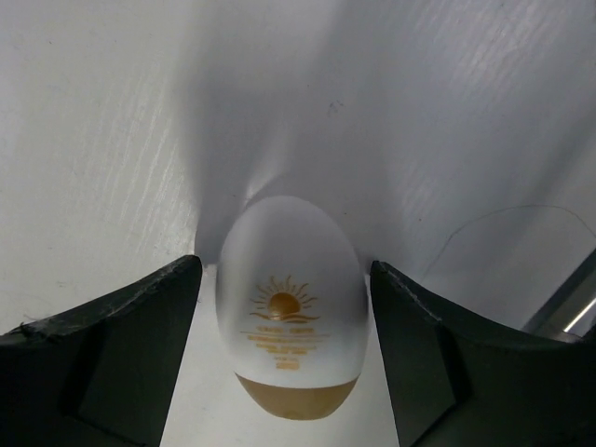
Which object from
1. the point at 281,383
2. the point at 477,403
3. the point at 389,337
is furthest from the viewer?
the point at 281,383

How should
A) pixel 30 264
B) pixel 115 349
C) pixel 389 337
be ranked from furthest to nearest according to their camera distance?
pixel 30 264
pixel 389 337
pixel 115 349

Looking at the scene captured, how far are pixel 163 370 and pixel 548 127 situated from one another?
0.153m

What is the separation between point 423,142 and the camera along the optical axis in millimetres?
131

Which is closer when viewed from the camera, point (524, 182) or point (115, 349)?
point (115, 349)

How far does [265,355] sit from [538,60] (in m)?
0.138

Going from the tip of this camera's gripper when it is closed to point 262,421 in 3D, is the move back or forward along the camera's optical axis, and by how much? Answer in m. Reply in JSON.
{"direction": "forward", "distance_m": 0.046}

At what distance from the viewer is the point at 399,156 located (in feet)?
0.438

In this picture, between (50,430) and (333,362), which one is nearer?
(50,430)

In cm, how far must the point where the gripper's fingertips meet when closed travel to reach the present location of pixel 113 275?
7.6

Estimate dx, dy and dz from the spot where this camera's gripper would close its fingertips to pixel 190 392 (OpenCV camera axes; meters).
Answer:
(-0.050, 0.069, 0.039)

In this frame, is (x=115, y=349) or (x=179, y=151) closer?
(x=115, y=349)

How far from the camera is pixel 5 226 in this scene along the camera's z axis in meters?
0.153

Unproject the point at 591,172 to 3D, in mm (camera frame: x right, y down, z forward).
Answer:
(108, -20, 133)

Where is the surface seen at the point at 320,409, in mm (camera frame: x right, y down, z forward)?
(9, 74, 148)

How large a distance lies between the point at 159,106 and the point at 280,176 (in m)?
0.050

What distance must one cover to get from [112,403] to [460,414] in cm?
7.5

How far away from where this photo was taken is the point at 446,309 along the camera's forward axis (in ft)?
0.300

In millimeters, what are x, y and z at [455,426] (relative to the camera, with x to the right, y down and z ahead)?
(32, 40, 72)

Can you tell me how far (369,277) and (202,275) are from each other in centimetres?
7.1

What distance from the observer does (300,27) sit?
118mm

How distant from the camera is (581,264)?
149 millimetres

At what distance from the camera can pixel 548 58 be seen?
118 millimetres

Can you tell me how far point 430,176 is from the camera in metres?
0.136

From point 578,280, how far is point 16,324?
0.837 feet

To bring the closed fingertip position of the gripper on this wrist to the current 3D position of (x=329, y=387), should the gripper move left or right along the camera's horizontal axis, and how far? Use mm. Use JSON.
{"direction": "right", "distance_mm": 18}

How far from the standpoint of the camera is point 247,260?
0.450 ft
